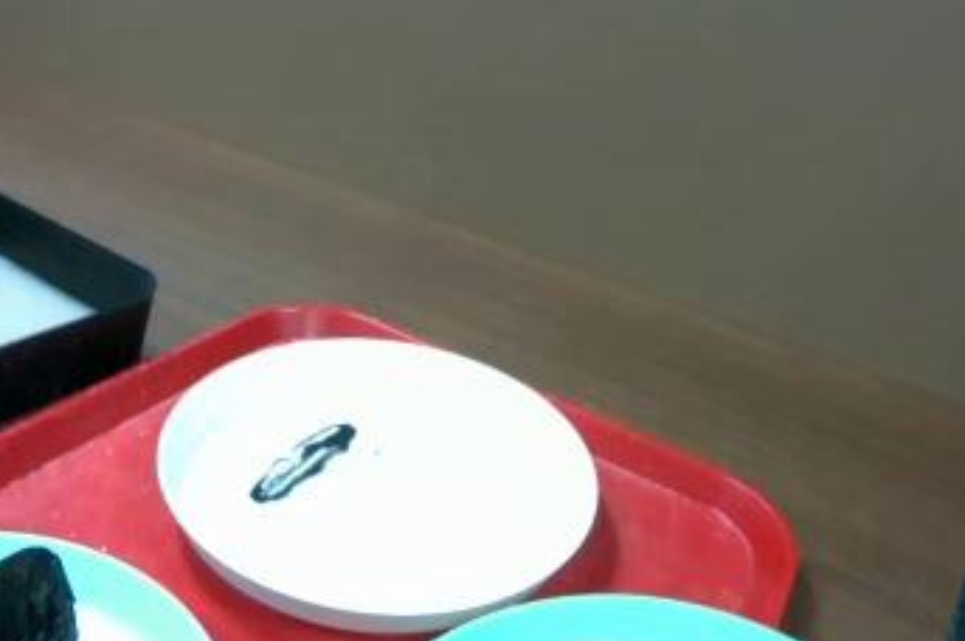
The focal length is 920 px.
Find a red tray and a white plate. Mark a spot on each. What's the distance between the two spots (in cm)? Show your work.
Red tray: at (704, 532), depth ≈ 41.4 cm
White plate: at (375, 487), depth ≈ 39.6 cm
Difference in the image plane ≈ 14.9 cm
Depth difference = 41.4 − 39.6 = 1.8 cm
Straight-line distance = √(difference in the image plane² + depth difference²) = √(14.9² + 1.8²) = 15.0 cm
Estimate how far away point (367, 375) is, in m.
0.450
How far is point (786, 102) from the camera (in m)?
0.563
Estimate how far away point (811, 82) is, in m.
0.554
